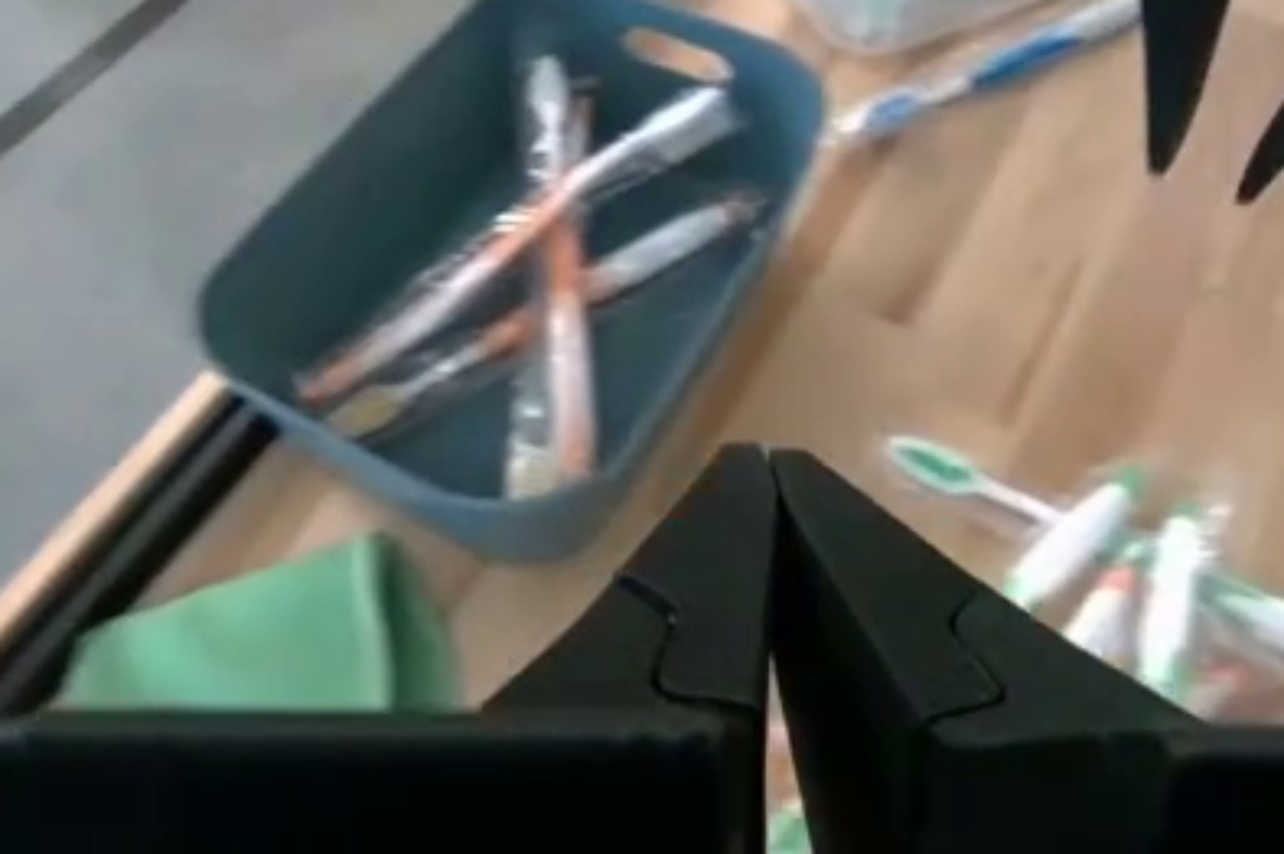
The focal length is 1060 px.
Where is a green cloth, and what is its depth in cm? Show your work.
Pixel: (314, 633)
Opposite edges: (109, 622), (441, 622)
Size in the image = 441 - 109 = 332 px
Physical size ≈ 10.4 cm
Distance from the camera = focal length · physical size / size in the image = 1060 · 10.4 / 332 = 33.2 cm
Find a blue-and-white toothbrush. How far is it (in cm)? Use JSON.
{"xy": [1109, 14], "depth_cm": 48.5}
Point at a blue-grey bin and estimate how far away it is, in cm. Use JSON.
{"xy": [415, 177], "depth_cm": 39.4}
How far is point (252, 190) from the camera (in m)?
1.592
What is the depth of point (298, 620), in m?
0.326
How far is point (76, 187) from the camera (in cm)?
161.0
